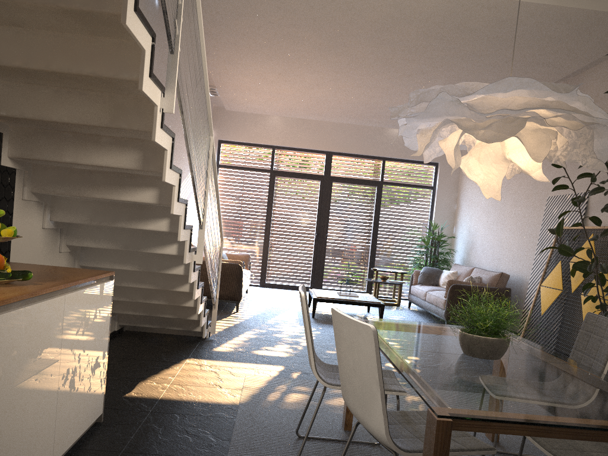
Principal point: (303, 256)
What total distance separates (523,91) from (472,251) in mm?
7890

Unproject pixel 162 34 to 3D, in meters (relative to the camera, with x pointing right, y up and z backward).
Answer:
(-1.62, 2.55, -6.01)

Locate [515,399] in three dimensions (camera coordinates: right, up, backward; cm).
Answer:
(73, -49, -182)

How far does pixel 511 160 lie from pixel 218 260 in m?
3.56

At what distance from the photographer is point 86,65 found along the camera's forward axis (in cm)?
230

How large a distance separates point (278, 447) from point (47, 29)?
2361mm

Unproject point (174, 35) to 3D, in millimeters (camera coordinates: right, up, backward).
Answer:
(-623, 1066, -2535)

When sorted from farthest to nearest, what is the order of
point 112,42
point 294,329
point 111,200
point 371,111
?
point 371,111
point 294,329
point 111,200
point 112,42

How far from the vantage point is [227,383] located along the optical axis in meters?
4.07

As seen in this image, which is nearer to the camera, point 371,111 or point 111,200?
point 111,200

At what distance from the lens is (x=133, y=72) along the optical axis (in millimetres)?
2310

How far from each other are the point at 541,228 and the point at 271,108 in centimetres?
516

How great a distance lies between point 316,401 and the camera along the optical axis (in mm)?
3808

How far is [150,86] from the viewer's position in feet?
7.82

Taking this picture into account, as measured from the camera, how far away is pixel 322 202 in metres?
10.8

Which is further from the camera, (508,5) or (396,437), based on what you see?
(508,5)

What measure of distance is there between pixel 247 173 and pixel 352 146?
7.22 ft

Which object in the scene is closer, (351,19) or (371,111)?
(351,19)

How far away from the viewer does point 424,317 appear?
28.5 ft

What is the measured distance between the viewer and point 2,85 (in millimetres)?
2567

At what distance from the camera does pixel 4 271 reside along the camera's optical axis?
212 cm

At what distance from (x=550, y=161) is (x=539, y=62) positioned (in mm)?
4086

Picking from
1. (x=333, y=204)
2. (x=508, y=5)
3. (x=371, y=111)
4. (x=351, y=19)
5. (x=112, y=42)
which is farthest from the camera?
(x=333, y=204)
